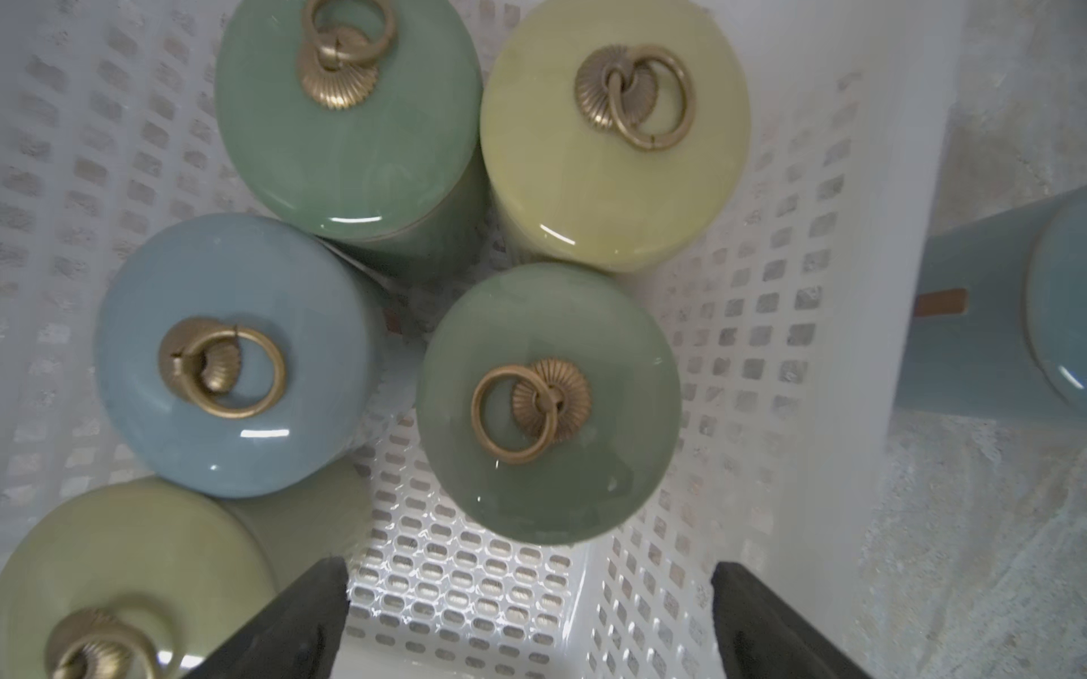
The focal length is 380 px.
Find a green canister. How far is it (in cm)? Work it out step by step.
Pixel: (349, 83)
Opposite edges: (223, 141), (478, 141)
Span in pixels = 478 - 223 = 255 px
True span: about 7.5 cm
Distance from the camera = focal length * true span / span in pixels = 380 * 7.5 / 255 = 11.2 cm
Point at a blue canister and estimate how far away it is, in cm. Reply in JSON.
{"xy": [258, 352], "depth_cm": 11.0}
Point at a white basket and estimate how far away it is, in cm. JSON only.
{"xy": [779, 305], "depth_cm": 12.1}
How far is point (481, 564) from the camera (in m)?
0.204
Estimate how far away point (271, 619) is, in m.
0.069
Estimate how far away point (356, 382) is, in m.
0.119
